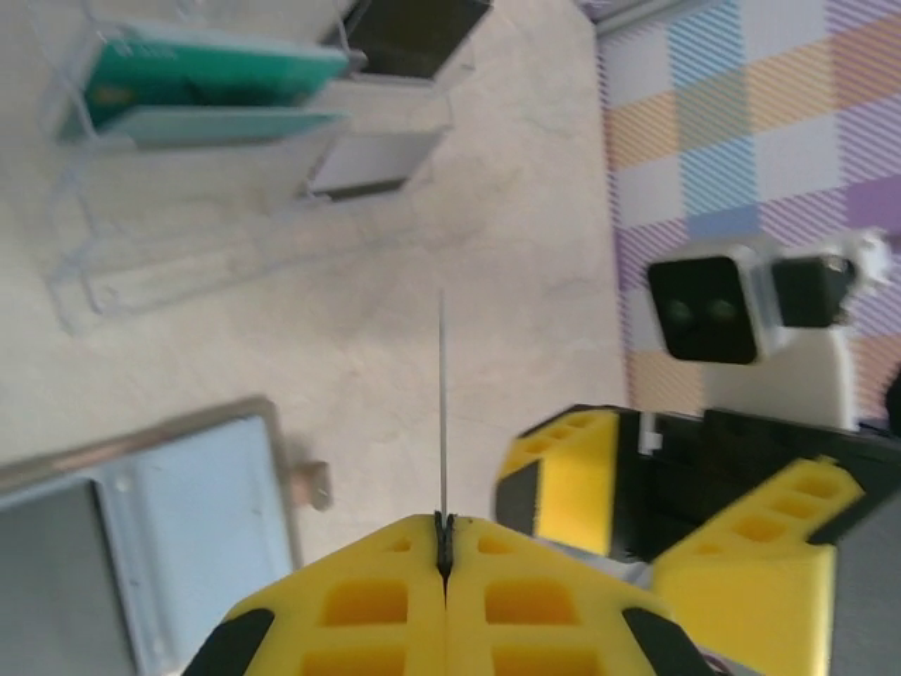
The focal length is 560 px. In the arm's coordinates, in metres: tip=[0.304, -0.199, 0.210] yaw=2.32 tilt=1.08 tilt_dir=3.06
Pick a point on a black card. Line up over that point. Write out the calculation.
Black card: at (410, 21)
Where the gripper would land: (38, 495)
Error right in the picture ≈ 0.085 m
Error up in the picture ≈ 0.201 m
Picture right, in the arm's axes = (cos(yaw), sin(yaw)) = (cos(2.32), sin(2.32)) = (-0.681, 0.732)
Picture up, in the arm's axes = (-sin(yaw), cos(yaw)) = (-0.732, -0.681)
Move = error right * picture right + error up * picture up = 0.085 * (-0.681, 0.732) + 0.201 * (-0.732, -0.681) = (-0.205, -0.075) m
New position = tip + move = (0.304, -0.199) + (-0.205, -0.075) = (0.099, -0.274) m
Length of the move = sqrt((-0.205)^2 + (-0.075)^2) = 0.218 m
Lined up before moving (within 0.02 m)? 0.218 >= 0.02, so no
